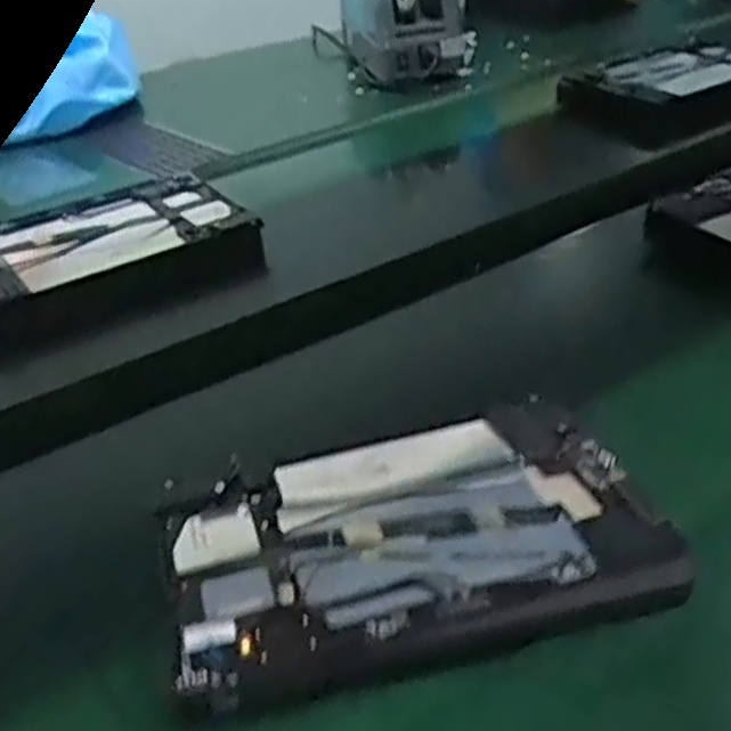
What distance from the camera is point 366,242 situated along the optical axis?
1.307 meters

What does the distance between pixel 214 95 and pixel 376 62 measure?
0.768ft

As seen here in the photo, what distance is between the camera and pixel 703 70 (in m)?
1.047

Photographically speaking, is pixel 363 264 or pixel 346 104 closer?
pixel 346 104

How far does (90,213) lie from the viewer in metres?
0.793

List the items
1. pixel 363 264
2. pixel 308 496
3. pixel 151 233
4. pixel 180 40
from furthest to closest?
pixel 180 40 → pixel 363 264 → pixel 151 233 → pixel 308 496

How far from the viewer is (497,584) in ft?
1.327

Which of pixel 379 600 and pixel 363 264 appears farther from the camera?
pixel 363 264

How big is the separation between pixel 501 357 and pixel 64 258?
358 mm

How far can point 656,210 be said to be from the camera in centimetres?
70.1

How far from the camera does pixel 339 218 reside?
129.2 centimetres

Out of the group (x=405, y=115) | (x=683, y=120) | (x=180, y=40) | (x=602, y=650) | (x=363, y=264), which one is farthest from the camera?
(x=180, y=40)

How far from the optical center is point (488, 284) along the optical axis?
68.5 centimetres

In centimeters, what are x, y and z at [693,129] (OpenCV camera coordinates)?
(37.4, -26.9, 99.6)

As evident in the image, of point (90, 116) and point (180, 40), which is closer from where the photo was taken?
point (90, 116)

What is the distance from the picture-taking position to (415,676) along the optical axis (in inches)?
15.12

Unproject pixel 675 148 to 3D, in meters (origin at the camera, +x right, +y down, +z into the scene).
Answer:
(0.349, -0.244, 0.986)

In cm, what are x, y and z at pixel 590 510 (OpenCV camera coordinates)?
(11.4, 7.3, 44.9)

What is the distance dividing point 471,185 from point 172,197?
470 millimetres

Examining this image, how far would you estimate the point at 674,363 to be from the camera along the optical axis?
80.9cm

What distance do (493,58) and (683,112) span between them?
0.322 metres

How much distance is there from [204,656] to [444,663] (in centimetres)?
10.4

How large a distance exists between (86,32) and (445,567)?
2.982ft
